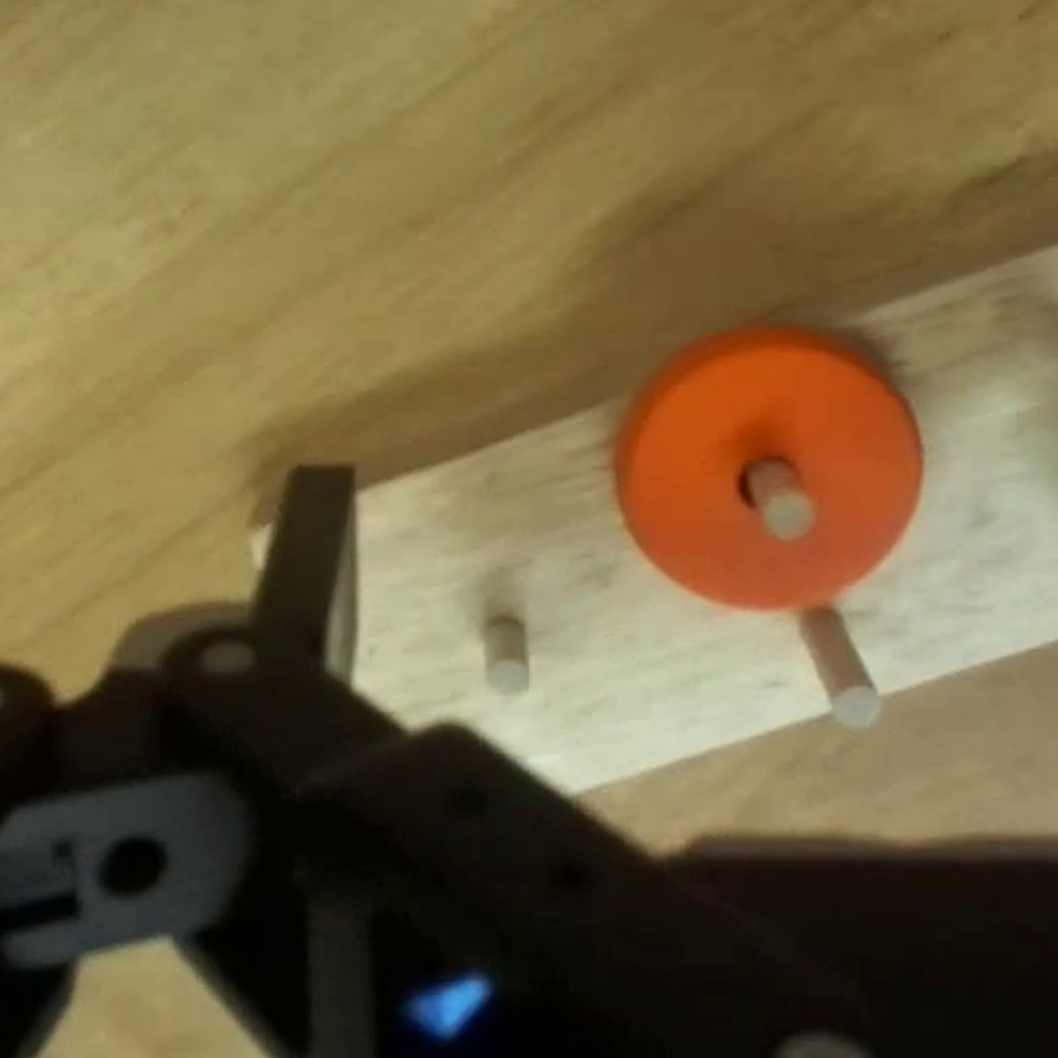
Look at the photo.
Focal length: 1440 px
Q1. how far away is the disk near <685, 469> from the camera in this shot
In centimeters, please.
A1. Approximately 18.7 centimeters.

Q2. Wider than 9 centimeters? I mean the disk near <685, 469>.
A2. No.

